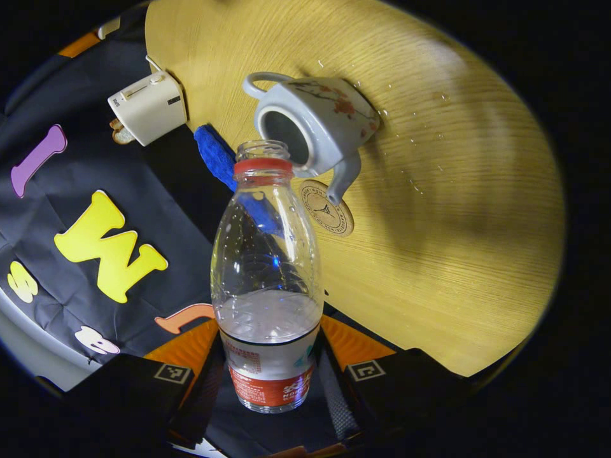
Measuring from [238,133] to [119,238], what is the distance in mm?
479

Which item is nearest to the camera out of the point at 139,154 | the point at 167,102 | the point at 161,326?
the point at 167,102

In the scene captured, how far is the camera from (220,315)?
0.269 feet

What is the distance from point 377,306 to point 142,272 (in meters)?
0.657

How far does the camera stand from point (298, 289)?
3.43 inches

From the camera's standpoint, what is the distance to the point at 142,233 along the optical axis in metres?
0.439

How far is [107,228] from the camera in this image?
1.233 ft

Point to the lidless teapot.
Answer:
(311, 127)

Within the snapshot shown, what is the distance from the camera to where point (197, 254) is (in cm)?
52.9

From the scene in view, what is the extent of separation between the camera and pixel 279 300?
82 millimetres

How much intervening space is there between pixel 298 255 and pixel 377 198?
153 mm

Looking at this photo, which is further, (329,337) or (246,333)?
(329,337)

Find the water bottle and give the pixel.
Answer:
(267, 280)

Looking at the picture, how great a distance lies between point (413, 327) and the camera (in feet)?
1.125

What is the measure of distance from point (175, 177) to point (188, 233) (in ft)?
0.616

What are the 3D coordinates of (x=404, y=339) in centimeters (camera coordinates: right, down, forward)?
(27.5, 31.8, 41.4)

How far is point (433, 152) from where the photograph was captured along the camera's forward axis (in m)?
0.119

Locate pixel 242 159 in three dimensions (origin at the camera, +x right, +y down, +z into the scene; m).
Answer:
(-0.028, -0.037, 0.086)

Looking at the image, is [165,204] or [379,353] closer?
[379,353]
